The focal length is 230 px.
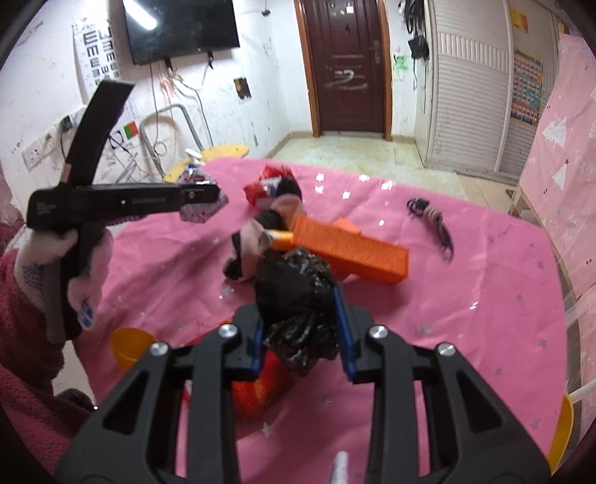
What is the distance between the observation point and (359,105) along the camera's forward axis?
214.8cm

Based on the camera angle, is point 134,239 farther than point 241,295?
Yes

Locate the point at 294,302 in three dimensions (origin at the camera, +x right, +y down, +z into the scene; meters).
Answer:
(-0.003, 0.030, 0.098)

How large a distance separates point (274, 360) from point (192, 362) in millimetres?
73

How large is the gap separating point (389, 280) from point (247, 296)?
0.377 ft

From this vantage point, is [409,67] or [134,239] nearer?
[134,239]

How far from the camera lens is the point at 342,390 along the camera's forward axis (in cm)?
12.0

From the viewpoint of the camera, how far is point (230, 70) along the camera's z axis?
1.324 metres

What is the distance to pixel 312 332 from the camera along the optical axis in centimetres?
9.8

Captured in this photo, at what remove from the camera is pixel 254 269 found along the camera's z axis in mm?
177

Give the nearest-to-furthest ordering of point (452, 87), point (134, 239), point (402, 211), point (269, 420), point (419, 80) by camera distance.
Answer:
point (269, 420), point (402, 211), point (134, 239), point (452, 87), point (419, 80)

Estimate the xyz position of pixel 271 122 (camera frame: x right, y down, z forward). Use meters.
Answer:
(-0.305, -1.135, 2.102)

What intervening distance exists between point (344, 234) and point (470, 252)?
138 mm

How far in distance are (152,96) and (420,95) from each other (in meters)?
2.083

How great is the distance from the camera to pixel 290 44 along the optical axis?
70.33 inches

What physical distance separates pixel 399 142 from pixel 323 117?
903 millimetres

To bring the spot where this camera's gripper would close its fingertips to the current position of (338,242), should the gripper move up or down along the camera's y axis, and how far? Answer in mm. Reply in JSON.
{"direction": "up", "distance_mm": 32}

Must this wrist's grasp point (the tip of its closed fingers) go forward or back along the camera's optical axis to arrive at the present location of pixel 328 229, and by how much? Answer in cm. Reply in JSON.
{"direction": "forward", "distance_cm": 3.2}

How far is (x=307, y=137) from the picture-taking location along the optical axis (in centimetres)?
252.6

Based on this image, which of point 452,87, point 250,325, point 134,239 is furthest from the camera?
point 452,87

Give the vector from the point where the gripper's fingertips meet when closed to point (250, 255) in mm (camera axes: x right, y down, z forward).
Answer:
(-40, -21, 44)

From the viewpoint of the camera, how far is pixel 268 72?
1.828m

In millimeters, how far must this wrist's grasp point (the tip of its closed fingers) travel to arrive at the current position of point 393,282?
79

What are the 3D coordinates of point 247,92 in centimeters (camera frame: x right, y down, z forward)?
(-45.8, -118.9, 160.9)

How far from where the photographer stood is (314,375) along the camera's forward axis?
0.130m

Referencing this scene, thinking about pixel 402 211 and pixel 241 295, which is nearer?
pixel 241 295

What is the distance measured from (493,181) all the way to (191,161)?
236.7cm
